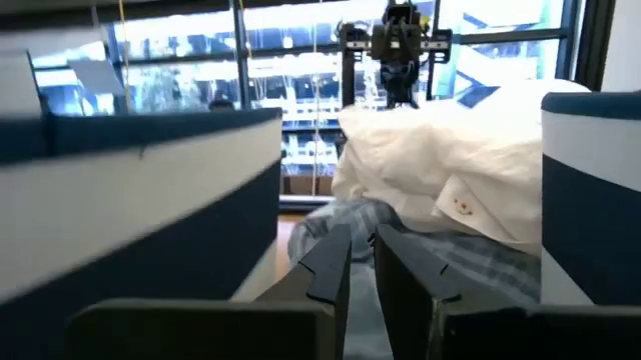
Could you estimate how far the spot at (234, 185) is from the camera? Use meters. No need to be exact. 0.15 m
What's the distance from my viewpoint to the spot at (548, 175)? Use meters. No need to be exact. 0.17 m
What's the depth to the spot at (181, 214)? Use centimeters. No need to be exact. 12 cm
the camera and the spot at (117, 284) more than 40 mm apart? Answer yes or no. yes
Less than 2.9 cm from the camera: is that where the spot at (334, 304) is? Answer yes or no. no
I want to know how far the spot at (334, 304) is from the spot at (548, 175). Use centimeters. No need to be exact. 16 cm
